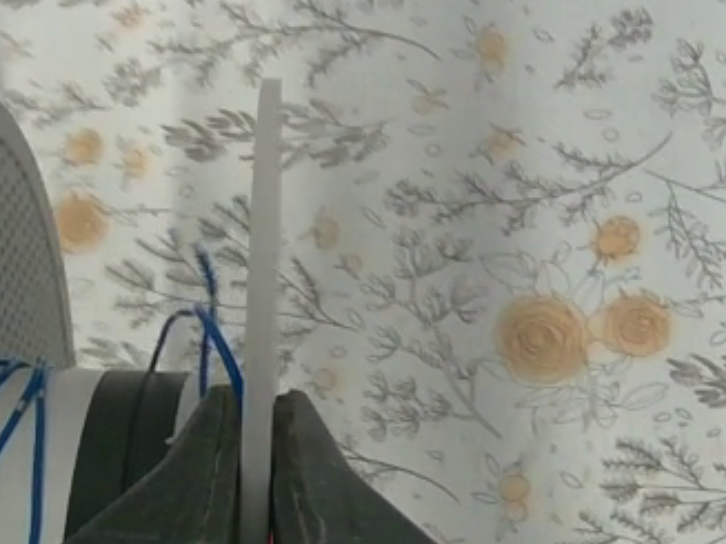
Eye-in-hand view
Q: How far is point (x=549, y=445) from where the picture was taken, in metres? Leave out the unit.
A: 0.422
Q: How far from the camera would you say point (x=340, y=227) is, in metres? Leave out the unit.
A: 0.446
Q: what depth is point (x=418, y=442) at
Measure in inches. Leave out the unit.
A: 16.7
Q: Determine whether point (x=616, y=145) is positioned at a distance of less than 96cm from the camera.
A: yep
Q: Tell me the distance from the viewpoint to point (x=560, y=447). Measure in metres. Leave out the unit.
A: 0.422
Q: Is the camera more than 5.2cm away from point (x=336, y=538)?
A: yep
